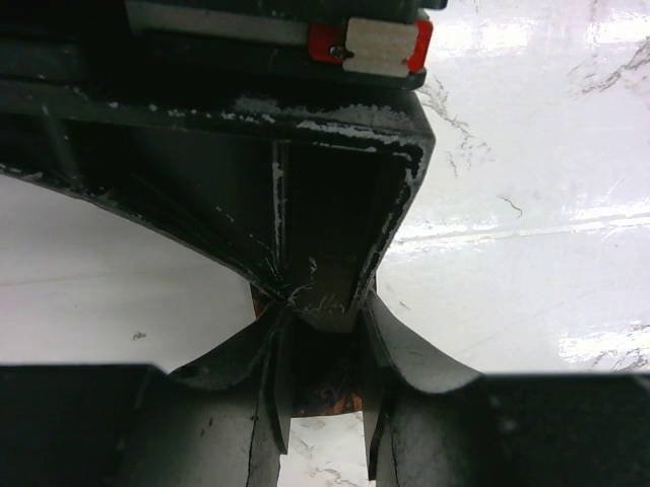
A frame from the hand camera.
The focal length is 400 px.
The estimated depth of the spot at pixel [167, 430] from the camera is 38mm.
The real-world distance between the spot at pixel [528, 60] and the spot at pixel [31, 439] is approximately 175mm.
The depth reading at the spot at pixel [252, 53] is 63mm.
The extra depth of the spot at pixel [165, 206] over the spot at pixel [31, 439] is 58mm.
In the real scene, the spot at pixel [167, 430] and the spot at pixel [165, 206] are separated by 60mm, point to point.
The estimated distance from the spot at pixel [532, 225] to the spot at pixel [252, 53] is 145mm.
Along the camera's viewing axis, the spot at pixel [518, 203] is 164mm out.
